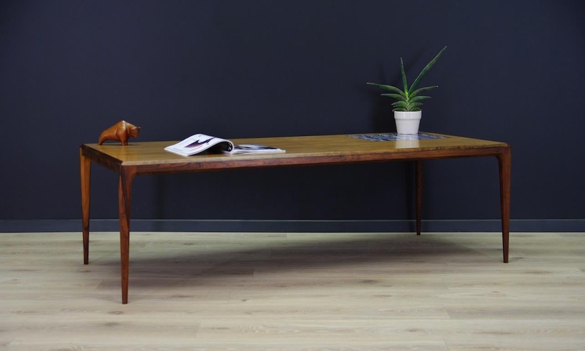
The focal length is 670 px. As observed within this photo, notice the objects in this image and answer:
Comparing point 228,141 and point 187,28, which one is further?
point 187,28

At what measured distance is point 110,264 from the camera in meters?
3.27

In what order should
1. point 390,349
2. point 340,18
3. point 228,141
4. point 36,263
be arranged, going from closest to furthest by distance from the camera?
point 390,349 < point 228,141 < point 36,263 < point 340,18

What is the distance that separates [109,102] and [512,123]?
2.35 meters

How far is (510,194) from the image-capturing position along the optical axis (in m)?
3.75

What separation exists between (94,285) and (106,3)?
1720 millimetres

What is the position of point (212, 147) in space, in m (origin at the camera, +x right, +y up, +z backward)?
(-0.33, 0.12, -2.77)

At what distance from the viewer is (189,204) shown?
3.96 meters

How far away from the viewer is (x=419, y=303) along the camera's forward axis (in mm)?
2676

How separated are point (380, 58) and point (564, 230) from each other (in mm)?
1489

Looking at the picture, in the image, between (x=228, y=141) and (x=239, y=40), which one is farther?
(x=239, y=40)

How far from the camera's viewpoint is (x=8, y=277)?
3.04 meters

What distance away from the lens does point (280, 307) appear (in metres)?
2.64

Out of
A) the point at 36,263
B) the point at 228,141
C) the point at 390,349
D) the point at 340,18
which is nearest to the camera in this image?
the point at 390,349

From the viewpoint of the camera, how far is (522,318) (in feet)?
8.21

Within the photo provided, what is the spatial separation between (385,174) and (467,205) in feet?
1.73

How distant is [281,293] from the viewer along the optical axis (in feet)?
9.25

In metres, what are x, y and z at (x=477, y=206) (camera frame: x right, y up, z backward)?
(1.10, -0.18, -3.98)

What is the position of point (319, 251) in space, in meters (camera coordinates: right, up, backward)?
(0.14, -0.40, -3.53)

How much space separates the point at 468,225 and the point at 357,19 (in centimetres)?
138

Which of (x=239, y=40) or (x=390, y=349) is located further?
(x=239, y=40)

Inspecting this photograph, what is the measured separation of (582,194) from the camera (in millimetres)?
3951

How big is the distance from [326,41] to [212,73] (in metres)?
0.69
